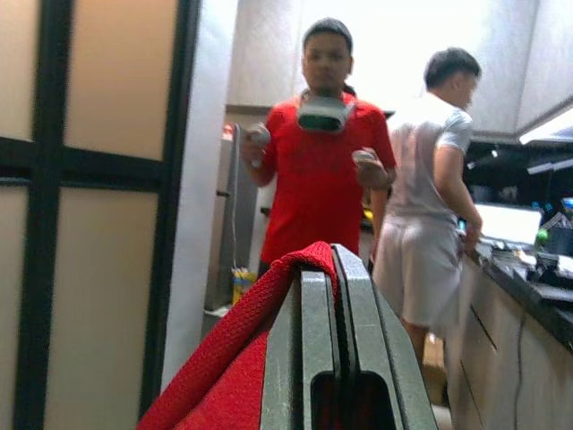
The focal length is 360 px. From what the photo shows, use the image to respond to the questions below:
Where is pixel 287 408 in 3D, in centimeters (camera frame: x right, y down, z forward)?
(0.0, 3.4, 6.3)

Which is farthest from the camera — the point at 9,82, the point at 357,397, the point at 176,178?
the point at 176,178

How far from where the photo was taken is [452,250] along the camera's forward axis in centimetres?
136.0

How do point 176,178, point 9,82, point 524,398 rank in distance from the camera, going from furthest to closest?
point 176,178 → point 524,398 → point 9,82

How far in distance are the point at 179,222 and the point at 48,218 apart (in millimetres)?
394

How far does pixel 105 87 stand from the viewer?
0.839 meters

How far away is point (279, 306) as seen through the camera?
9.8cm

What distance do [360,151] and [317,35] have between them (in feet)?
1.235

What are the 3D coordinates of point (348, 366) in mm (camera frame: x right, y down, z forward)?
(12, 30, 69)

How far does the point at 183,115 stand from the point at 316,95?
1.380 feet

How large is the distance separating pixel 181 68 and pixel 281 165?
16.53 inches

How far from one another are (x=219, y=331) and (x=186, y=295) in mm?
1157

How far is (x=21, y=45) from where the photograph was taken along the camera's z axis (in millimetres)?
669

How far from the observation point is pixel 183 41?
40.46 inches

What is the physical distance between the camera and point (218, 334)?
10.3 cm

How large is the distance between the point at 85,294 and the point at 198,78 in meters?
0.688

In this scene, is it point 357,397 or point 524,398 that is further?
point 524,398

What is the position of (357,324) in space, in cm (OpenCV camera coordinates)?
(1.5, 2.4, 7.6)

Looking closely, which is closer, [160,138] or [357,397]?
[357,397]

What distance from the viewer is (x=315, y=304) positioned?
0.261ft

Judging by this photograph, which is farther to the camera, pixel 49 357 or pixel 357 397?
pixel 49 357

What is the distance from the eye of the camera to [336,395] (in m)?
0.068

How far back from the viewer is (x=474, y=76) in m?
1.346
